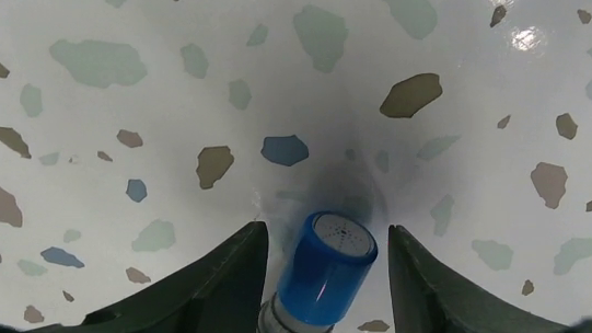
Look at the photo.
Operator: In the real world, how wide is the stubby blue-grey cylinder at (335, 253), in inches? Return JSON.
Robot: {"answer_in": 0.9}
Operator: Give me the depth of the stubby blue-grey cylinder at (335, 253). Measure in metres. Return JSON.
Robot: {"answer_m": 0.128}
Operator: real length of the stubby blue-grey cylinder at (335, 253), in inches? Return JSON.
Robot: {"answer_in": 1.4}
